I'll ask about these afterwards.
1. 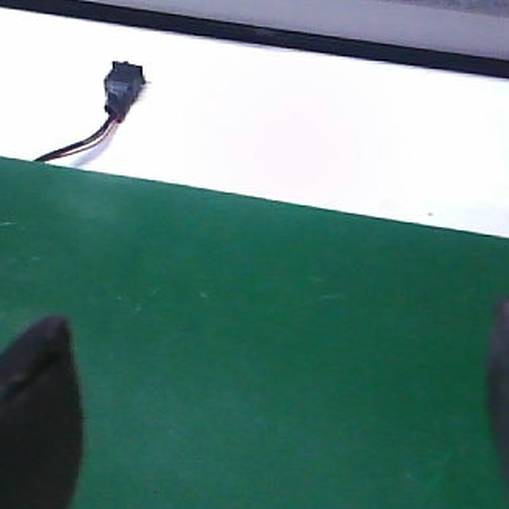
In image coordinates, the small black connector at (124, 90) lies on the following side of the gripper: left.
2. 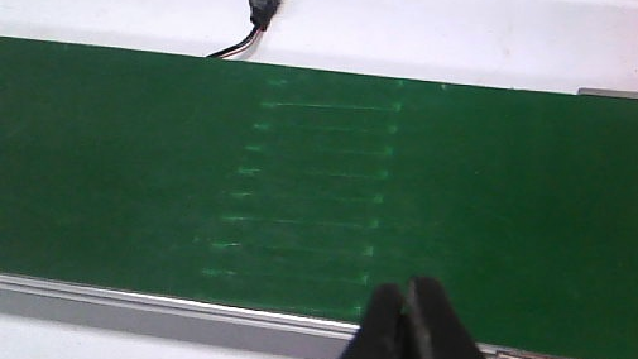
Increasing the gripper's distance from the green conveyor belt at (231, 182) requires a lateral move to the right.
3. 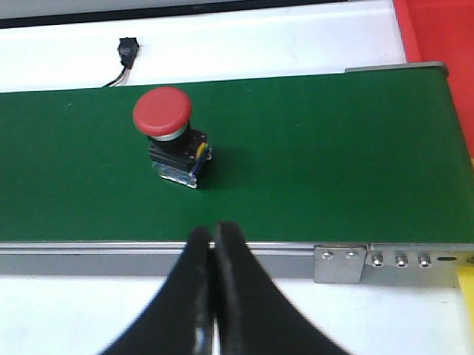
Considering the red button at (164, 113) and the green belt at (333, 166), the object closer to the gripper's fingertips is the red button.
